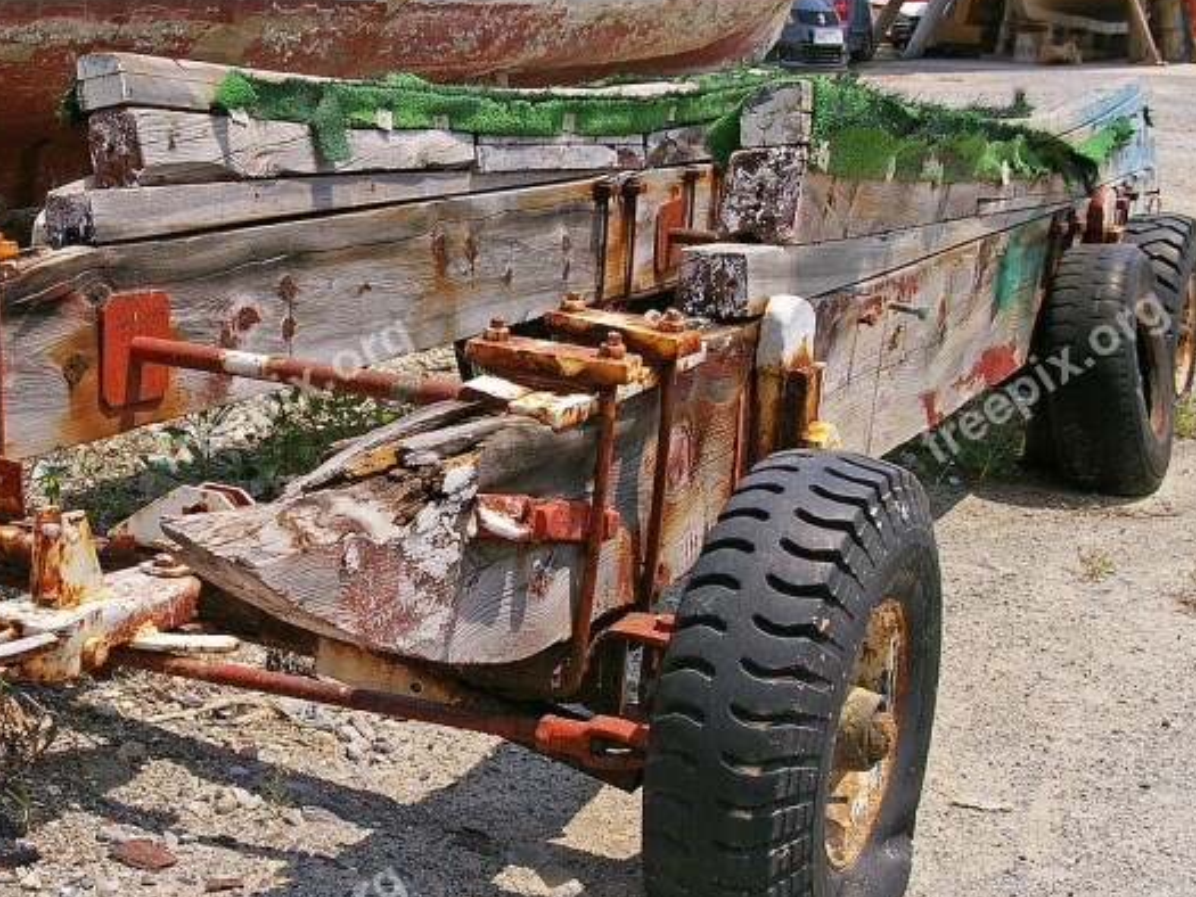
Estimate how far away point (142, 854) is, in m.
3.197
